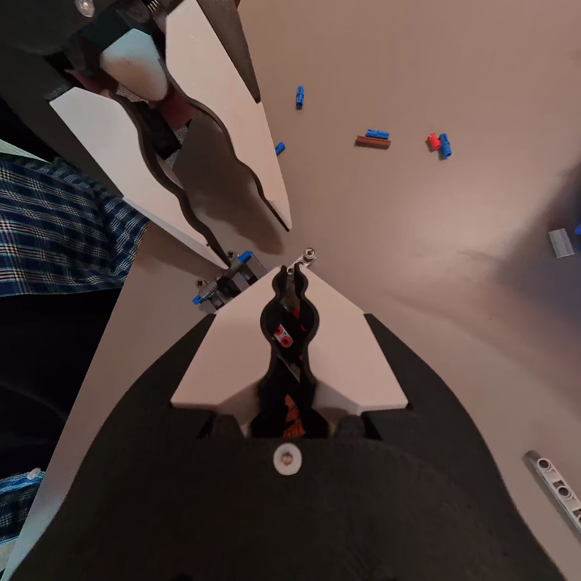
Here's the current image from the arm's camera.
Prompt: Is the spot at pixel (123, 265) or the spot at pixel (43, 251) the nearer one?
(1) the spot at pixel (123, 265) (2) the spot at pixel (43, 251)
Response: 2

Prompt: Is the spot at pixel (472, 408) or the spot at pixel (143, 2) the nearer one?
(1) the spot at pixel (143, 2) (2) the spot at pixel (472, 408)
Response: 1

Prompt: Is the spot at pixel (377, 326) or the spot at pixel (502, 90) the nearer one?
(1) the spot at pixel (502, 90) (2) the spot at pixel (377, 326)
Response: 2

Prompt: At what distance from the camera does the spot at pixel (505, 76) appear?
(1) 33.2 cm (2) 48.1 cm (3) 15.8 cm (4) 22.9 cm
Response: 3

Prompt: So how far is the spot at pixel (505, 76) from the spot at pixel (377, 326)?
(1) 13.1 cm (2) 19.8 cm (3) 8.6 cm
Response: 2

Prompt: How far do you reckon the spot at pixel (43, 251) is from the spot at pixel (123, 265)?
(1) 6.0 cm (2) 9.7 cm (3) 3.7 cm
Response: 2

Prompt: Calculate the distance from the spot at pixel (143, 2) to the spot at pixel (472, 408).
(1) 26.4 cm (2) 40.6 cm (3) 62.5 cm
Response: 1

